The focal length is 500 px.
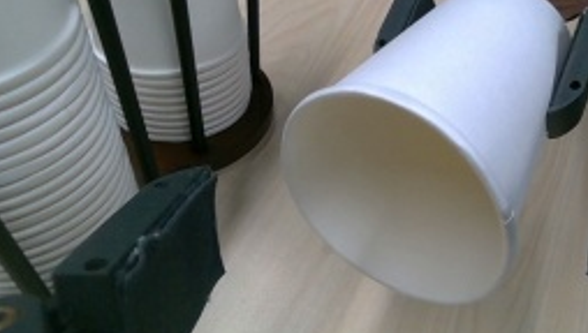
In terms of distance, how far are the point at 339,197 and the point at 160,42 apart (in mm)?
124

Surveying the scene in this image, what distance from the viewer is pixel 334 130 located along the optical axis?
0.411 feet

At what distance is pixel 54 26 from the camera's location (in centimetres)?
15.2

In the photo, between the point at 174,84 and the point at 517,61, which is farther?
the point at 174,84

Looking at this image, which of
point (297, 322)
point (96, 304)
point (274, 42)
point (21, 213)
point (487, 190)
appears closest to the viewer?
point (96, 304)

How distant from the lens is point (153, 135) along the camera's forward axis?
262 millimetres

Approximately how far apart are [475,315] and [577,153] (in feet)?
0.44

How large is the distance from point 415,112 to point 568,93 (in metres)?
0.07

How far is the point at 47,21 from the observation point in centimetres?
15.0

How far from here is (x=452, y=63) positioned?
0.12 meters

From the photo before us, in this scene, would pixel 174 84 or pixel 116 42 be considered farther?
pixel 174 84

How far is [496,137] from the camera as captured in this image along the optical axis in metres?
0.12

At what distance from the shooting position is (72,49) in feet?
0.52

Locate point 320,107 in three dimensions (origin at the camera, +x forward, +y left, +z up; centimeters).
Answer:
(12.1, -0.7, 1.4)

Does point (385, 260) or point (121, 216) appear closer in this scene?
point (121, 216)

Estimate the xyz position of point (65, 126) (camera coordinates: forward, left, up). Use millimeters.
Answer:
(164, 70, 13)

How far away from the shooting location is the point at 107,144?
0.19m

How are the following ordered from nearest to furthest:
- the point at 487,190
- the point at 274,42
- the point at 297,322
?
the point at 487,190 → the point at 297,322 → the point at 274,42

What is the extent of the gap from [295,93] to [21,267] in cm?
18.8

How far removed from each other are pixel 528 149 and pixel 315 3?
29.0cm

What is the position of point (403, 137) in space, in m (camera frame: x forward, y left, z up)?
(0.116, -0.026, 0.007)

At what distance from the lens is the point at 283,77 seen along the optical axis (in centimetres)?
32.5

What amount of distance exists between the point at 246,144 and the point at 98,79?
103 mm
